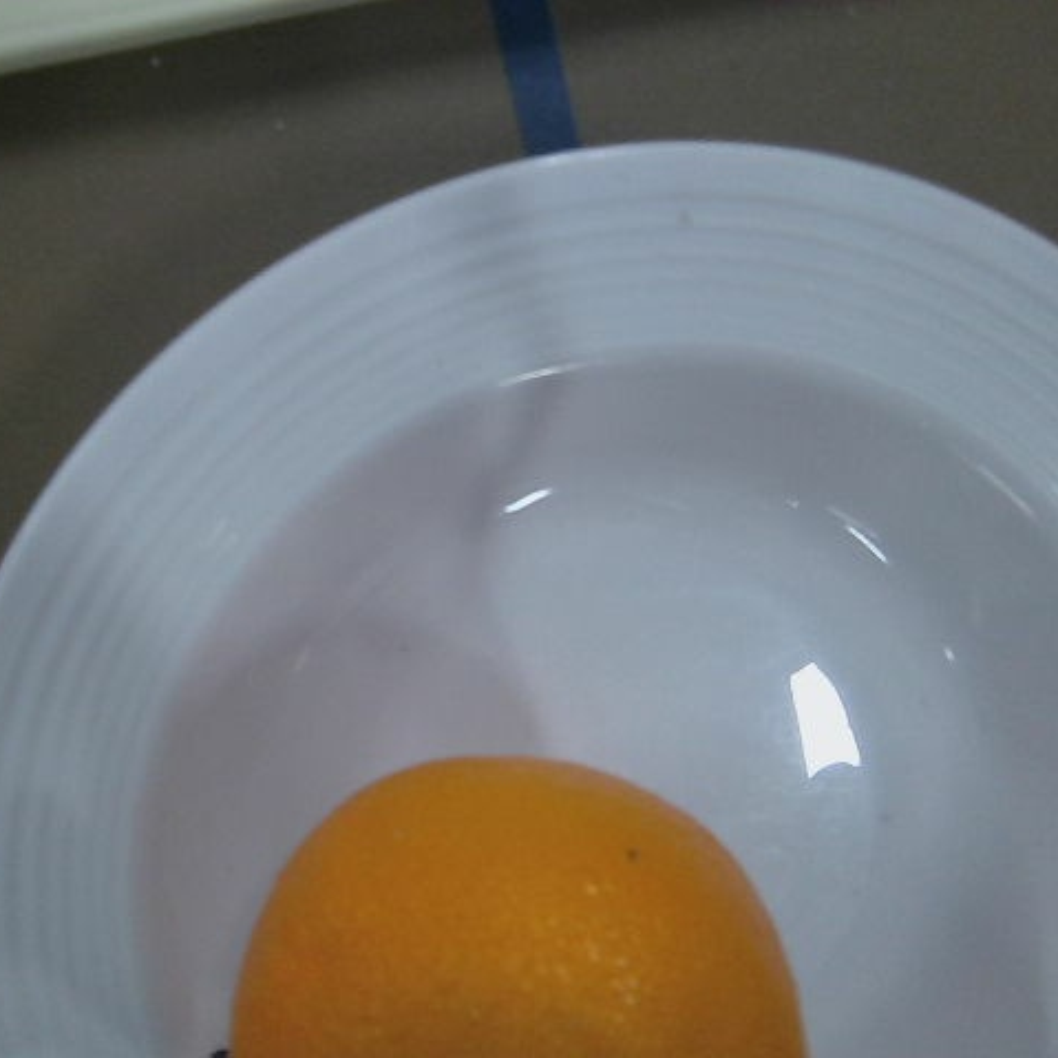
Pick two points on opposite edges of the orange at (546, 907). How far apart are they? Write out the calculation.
Real size: about 7.3 cm
Opposite edges: (266, 907), (763, 907)
Size in pixels = 763 - 266 = 497 px
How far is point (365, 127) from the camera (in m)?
0.171
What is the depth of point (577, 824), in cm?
13.9
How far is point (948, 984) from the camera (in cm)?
17.2
